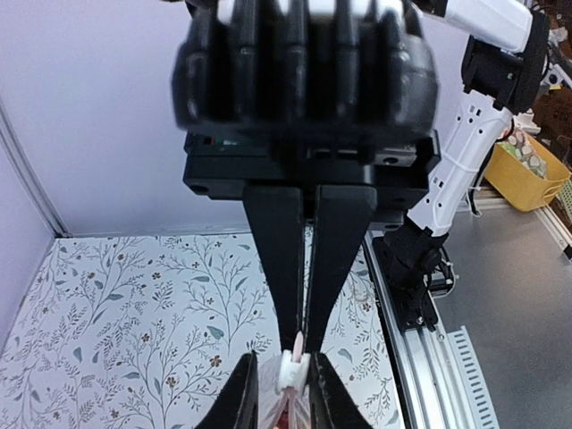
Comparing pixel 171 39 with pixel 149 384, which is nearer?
pixel 149 384

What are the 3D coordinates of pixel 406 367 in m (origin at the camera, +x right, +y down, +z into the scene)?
(0.181, 0.231, 0.383)

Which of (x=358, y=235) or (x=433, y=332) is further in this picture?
(x=433, y=332)

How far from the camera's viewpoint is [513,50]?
221 mm

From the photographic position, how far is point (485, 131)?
292 millimetres

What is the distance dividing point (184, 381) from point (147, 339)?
0.323ft

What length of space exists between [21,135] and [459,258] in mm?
942

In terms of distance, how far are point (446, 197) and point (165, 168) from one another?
0.49 metres

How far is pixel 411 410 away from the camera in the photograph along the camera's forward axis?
336 millimetres

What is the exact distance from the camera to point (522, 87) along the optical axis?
0.799 feet

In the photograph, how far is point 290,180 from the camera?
10.3cm

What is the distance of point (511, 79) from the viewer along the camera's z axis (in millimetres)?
248

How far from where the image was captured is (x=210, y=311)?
1.547ft

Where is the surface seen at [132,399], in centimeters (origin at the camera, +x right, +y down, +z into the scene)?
(-22.2, 27.8, 35.3)

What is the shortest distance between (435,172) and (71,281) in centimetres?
67.4

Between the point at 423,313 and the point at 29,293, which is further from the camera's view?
the point at 29,293

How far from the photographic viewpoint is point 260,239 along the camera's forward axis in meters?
0.10
